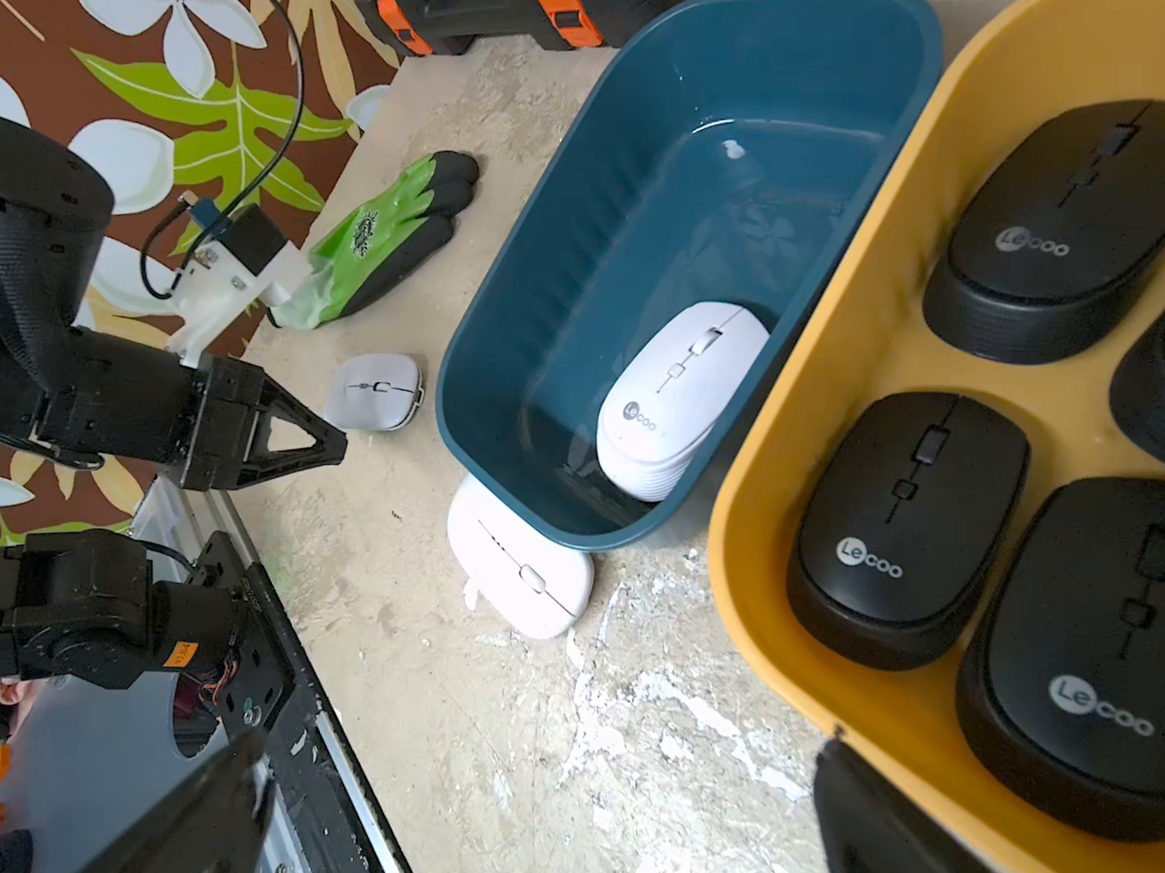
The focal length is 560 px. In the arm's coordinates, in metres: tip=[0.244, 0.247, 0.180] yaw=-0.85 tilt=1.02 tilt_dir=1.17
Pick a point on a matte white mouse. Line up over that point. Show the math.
Matte white mouse: pixel (662, 406)
Spot straight below the gripper: (779, 746)
Error right in the image ≈ -0.021 m
Error up in the image ≈ 0.132 m
Image right, in the arm's axes = (cos(yaw), sin(yaw)) = (cos(-0.85), sin(-0.85)) = (0.660, -0.751)
Image up, in the arm's axes = (-sin(yaw), cos(yaw)) = (0.751, 0.660)
Move = error right × image right + error up × image up = -0.021 × (0.660, -0.751) + 0.132 × (0.751, 0.660) = (0.085, 0.103) m
Target = tip + move = (0.244, 0.247) + (0.085, 0.103) = (0.329, 0.350) m
Length of the move = √(0.085² + 0.103²) = 0.134 m
Lined up to begin with (within 0.02 m)? 0.134 ≥ 0.02, so no
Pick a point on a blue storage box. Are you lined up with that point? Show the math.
Blue storage box: pixel (740, 129)
Spot straight below the gripper: (779, 746)
Error right in the image ≈ 0.030 m, ignoring height (the point only appears left of the landing spot because of the viewpoint)
Error up in the image ≈ 0.288 m
Image right, in the arm's axes = (cos(yaw), sin(yaw)) = (cos(-0.85), sin(-0.85)) = (0.660, -0.751)
Image up, in the arm's axes = (-sin(yaw), cos(yaw)) = (0.751, 0.660)
Move = error right × image right + error up × image up = 0.030 × (0.660, -0.751) + 0.288 × (0.751, 0.660) = (0.236, 0.168) m
Target = tip + move = (0.244, 0.247) + (0.236, 0.168) = (0.480, 0.415) m
Length of the move = √(0.236² + 0.168²) = 0.290 m
Lined up (within 0.02 m)? 0.290 ≥ 0.02, so no
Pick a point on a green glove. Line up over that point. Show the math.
Green glove: pixel (401, 226)
Spot straight below the gripper: (779, 746)
Error right in the image ≈ -0.233 m
Error up in the image ≈ 0.358 m
Image right, in the arm's axes = (cos(yaw), sin(yaw)) = (cos(-0.85), sin(-0.85)) = (0.660, -0.751)
Image up, in the arm's axes = (-sin(yaw), cos(yaw)) = (0.751, 0.660)
Move = error right × image right + error up × image up = -0.233 × (0.660, -0.751) + 0.358 × (0.751, 0.660) = (0.115, 0.411) m
Target = tip + move = (0.244, 0.247) + (0.115, 0.411) = (0.359, 0.658) m
Length of the move = √(0.115² + 0.411²) = 0.427 m
Lined up to begin with (within 0.02 m)? 0.427 ≥ 0.02, so no
